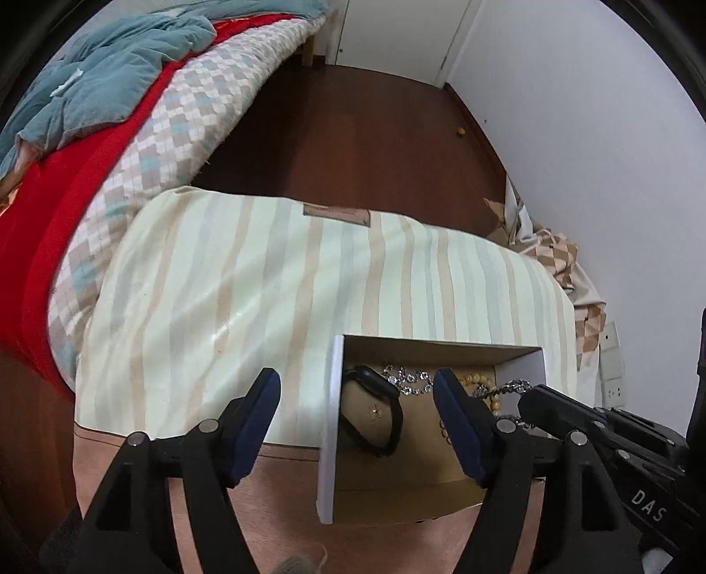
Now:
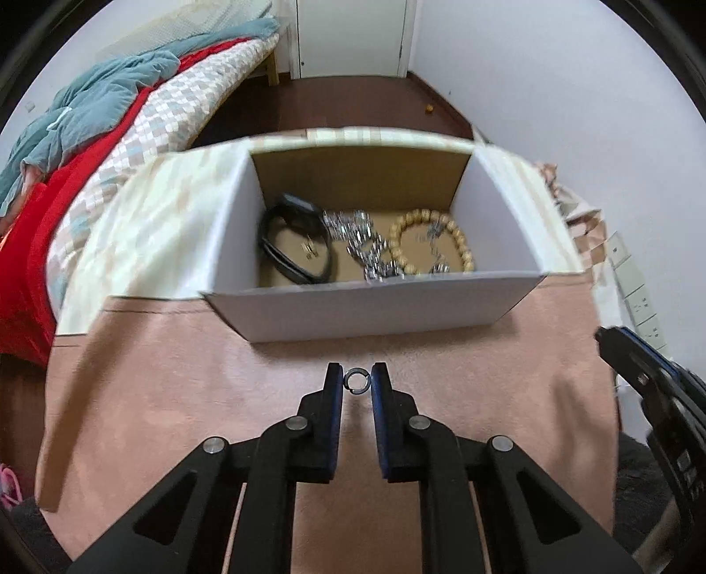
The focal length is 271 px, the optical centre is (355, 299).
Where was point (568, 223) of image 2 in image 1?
[573, 306]
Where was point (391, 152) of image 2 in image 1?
[478, 347]
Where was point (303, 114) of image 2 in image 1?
[332, 109]
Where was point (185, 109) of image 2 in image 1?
[214, 108]
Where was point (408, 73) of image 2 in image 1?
[446, 85]
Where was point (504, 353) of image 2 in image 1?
hidden
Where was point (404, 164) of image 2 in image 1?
[482, 352]
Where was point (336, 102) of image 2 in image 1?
[368, 103]
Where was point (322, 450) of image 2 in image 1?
on the gripper
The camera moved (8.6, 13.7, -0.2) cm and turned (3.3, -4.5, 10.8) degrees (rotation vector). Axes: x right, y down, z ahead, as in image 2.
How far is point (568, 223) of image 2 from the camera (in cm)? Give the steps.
Same point in image 1: (573, 306)
Lens distortion: too large to triangulate
Depth ≈ 53.8 cm
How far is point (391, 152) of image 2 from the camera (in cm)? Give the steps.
Same point in image 1: (478, 347)
Lens distortion: too large to triangulate
Depth ≈ 17.8 cm
